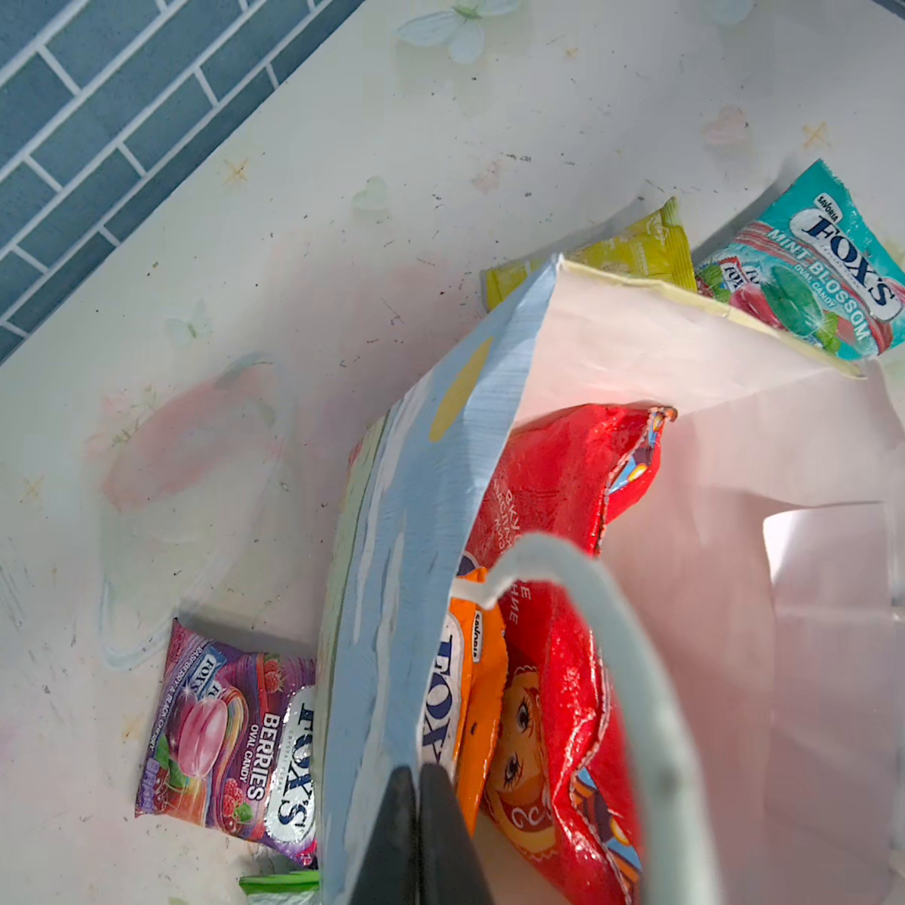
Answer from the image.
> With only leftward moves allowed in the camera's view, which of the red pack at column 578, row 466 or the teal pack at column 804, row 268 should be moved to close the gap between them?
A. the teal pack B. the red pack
A.
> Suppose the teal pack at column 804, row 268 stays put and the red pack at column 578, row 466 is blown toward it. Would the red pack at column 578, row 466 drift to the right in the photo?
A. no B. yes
B.
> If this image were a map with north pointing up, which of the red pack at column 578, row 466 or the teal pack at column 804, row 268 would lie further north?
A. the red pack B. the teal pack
B.
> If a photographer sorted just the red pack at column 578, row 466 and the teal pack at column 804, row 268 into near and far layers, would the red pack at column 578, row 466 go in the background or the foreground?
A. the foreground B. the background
A.
